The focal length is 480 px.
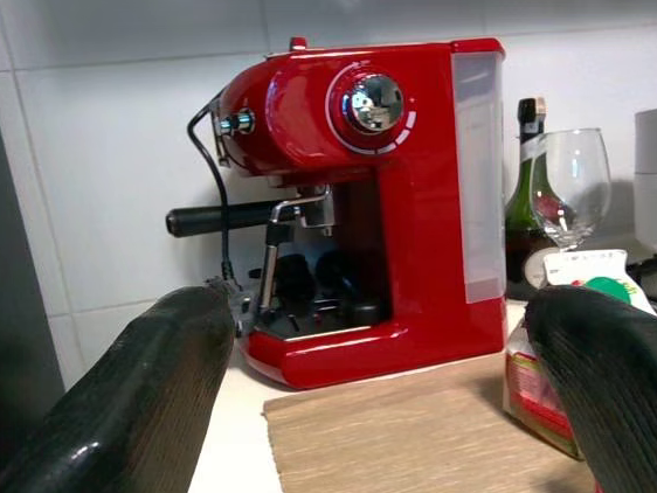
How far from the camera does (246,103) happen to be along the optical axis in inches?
15.12

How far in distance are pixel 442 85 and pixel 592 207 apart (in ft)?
0.728

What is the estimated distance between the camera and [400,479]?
26.7cm

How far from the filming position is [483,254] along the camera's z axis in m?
0.424

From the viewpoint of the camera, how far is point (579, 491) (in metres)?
0.240

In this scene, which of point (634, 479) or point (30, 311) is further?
point (30, 311)

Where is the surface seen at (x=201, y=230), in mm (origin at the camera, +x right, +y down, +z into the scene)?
(-122, -15, 464)

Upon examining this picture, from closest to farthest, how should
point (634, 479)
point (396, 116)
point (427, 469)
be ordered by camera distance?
point (634, 479) < point (427, 469) < point (396, 116)

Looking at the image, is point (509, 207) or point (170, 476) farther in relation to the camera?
point (509, 207)

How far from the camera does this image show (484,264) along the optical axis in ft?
1.395

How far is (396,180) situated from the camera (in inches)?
15.61

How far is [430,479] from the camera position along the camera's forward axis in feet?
0.864

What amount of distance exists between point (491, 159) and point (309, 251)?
0.861ft

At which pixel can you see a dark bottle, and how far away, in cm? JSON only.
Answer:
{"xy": [530, 153], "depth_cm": 56.8}

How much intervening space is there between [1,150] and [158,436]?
51.0 centimetres

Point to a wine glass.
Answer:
[568,187]

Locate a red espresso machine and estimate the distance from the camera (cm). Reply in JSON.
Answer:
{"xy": [366, 199], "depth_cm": 43.1}

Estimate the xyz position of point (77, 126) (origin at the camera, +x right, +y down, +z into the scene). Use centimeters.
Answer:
(-28.7, -13.7, 55.7)

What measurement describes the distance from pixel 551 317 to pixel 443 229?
12.76 inches

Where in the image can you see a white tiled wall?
(120, 129)

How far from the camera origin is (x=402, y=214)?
400 mm
